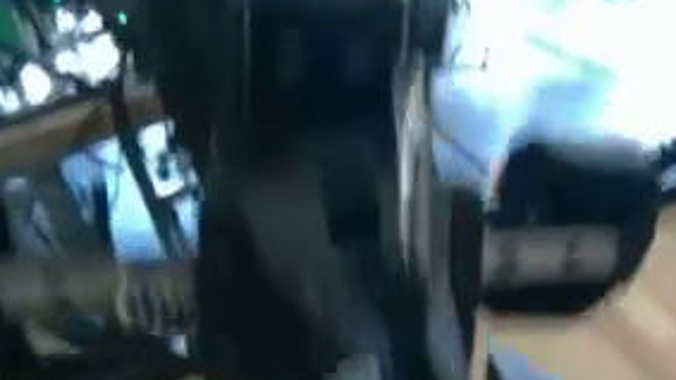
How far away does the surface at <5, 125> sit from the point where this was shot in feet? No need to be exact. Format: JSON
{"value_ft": 5}
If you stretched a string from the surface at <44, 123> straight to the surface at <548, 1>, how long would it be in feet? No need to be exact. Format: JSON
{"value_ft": 11}
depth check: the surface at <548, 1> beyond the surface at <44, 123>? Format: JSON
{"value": true}
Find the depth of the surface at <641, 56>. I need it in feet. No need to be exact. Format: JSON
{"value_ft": 11}
